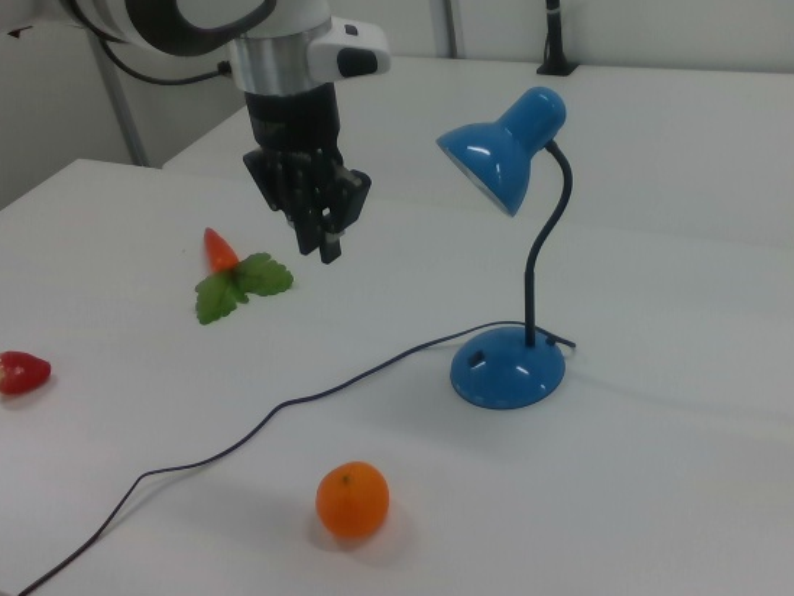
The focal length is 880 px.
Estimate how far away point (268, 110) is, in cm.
71.4
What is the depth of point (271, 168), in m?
0.808
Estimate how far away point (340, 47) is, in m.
0.695
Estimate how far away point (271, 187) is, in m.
0.813
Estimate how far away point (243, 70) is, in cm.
69.4
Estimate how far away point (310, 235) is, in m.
0.834
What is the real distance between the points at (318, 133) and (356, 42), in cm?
8.4
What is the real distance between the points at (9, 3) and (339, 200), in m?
0.287
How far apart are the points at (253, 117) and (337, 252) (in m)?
0.153
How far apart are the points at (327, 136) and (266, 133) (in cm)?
5.0
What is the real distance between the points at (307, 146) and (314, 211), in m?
0.075
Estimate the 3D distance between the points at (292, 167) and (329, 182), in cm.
3.8
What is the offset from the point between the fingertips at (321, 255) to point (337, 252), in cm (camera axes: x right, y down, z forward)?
1.8, -0.3, -1.9
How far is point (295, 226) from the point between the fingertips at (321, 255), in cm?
3.9
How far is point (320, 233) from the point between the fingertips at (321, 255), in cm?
4.1
